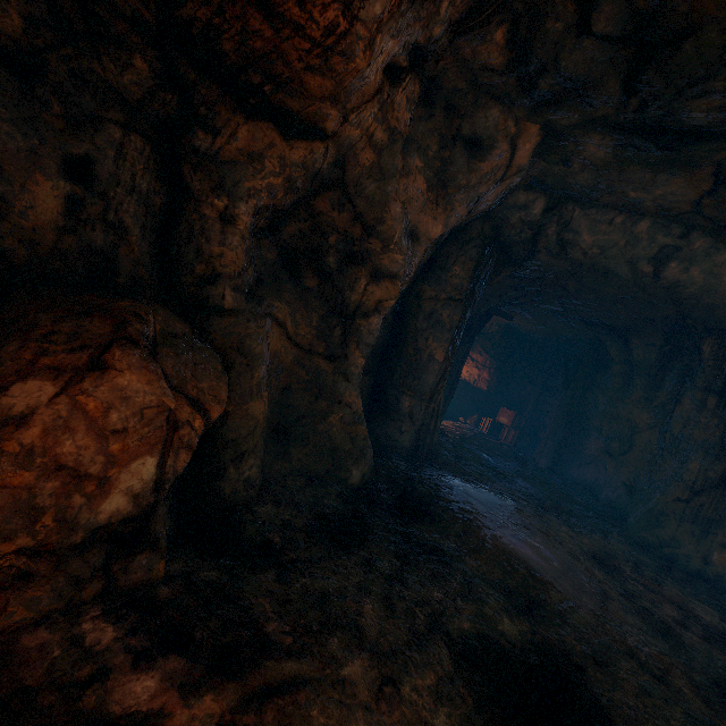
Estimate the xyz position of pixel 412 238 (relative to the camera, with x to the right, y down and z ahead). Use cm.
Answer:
(74, -186, 543)

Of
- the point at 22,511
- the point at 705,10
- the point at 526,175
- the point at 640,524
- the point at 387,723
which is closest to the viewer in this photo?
the point at 22,511

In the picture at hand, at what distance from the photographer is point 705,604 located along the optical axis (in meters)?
4.98

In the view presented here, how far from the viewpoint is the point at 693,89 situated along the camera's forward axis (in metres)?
3.18

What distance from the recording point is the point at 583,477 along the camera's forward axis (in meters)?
11.1

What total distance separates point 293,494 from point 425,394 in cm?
385

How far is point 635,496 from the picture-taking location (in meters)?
8.55

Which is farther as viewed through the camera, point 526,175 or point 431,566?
point 526,175

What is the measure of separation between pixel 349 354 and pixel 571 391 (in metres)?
10.0

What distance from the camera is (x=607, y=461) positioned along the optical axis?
1003cm

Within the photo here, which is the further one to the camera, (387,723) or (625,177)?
(625,177)

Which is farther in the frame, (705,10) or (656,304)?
(656,304)

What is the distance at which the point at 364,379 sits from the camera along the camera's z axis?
6.75 meters

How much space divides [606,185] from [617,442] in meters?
7.07

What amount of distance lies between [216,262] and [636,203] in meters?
6.22

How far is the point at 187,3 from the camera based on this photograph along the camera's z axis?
91.8 inches

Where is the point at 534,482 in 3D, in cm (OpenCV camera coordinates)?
(412, 287, 871)

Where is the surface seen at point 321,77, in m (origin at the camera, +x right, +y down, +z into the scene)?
(-0.30, -2.04, 2.59)

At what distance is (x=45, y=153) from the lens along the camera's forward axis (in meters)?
2.70

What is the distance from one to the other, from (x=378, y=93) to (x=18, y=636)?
4221mm

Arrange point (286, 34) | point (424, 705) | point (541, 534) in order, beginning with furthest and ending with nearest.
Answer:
point (541, 534)
point (286, 34)
point (424, 705)

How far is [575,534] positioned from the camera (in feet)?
18.7

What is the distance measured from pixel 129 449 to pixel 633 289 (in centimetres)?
845
